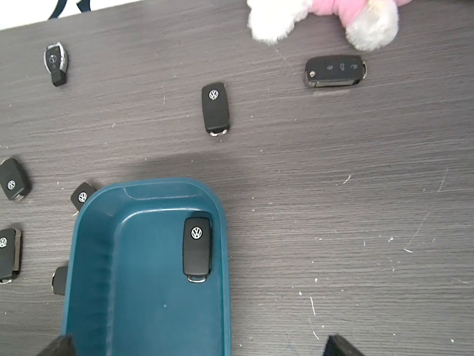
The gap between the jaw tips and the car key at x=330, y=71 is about 33.3 centimeters.
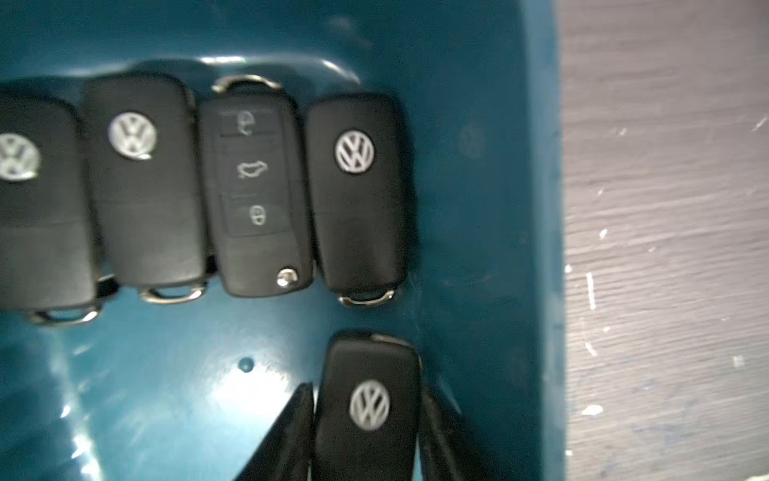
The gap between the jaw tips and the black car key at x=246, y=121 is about 9.1 centimeters.
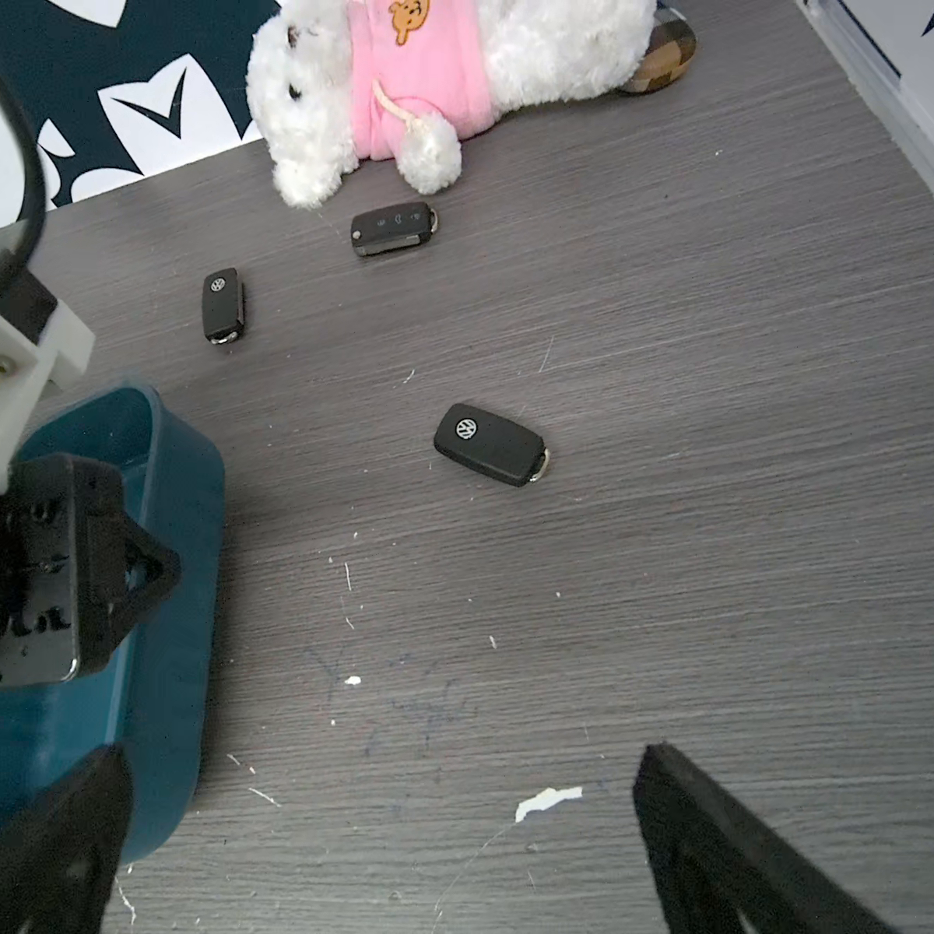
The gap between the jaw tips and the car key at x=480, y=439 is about 23.6 centimeters.
